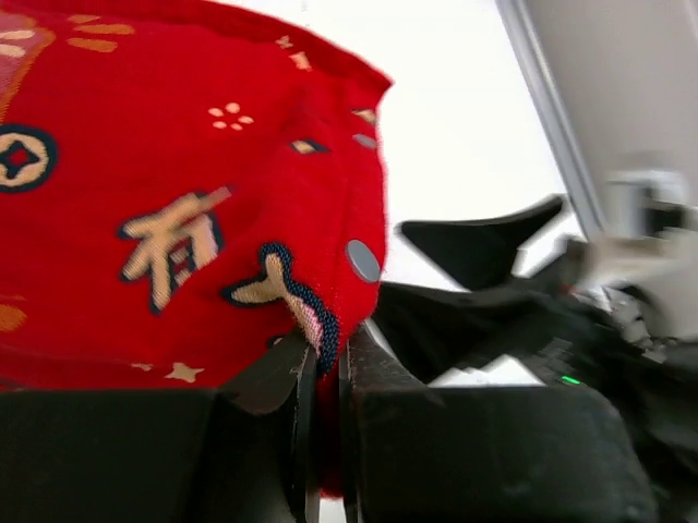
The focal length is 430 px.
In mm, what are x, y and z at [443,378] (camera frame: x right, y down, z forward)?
(51, 62, 236)

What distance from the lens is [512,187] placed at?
0.530m

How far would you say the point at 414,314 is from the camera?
24.4cm

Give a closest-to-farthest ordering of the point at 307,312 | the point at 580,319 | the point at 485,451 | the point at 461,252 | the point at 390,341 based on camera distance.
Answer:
the point at 485,451 → the point at 307,312 → the point at 580,319 → the point at 390,341 → the point at 461,252

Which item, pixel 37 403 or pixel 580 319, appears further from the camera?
pixel 580 319

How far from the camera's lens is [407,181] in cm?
48.5

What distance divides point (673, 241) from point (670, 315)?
46.1 centimetres

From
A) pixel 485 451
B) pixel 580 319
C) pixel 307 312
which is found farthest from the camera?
pixel 580 319

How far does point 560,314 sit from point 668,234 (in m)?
0.070

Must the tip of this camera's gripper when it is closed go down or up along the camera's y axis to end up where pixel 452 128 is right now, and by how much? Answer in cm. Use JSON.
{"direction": "up", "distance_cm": 18.4}

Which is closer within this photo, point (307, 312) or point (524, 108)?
point (307, 312)

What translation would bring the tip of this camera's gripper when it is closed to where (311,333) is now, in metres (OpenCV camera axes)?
(-0.004, 0.000, -0.042)

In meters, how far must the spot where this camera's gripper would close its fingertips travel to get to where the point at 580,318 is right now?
0.125

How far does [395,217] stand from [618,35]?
13.82 inches

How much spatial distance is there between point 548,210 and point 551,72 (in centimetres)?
39.6

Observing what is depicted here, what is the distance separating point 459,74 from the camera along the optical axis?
0.521 meters

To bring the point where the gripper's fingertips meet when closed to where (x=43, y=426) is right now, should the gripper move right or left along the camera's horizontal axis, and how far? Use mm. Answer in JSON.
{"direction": "left", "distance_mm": 18}

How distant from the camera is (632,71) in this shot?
50.5 centimetres

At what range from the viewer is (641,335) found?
59.5 cm

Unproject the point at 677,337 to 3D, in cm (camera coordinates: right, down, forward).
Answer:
(43.9, 9.4, 56.9)

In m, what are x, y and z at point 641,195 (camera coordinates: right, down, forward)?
(0.141, -0.035, 0.206)

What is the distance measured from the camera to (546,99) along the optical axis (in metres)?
0.568

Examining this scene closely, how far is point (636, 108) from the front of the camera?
51.4 cm

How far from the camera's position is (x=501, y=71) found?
0.541 m

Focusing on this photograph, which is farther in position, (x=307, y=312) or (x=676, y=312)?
(x=676, y=312)

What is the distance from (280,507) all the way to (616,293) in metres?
0.640

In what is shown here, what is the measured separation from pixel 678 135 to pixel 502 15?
0.861ft
